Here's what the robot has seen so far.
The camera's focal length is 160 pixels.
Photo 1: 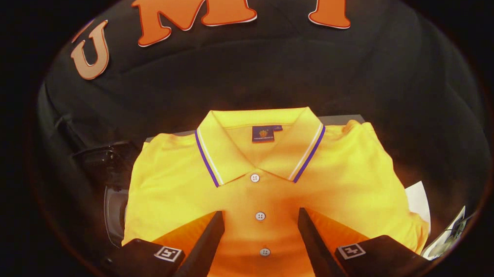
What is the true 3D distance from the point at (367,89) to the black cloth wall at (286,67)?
41.0 centimetres
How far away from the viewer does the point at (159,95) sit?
52.0 centimetres
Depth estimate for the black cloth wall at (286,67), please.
48.0 centimetres
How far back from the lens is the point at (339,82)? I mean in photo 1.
53.1 centimetres
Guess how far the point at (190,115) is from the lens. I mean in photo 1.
61.8 centimetres
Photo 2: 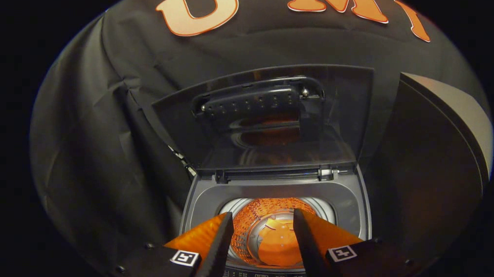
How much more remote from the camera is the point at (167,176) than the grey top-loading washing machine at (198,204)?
40.7 centimetres
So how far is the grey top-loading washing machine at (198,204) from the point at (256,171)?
16.5 centimetres
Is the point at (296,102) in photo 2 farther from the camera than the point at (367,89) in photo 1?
nope
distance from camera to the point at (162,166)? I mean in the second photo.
71.6 centimetres
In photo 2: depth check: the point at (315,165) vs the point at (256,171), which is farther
the point at (256,171)
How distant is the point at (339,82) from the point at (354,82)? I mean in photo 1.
7.5 centimetres
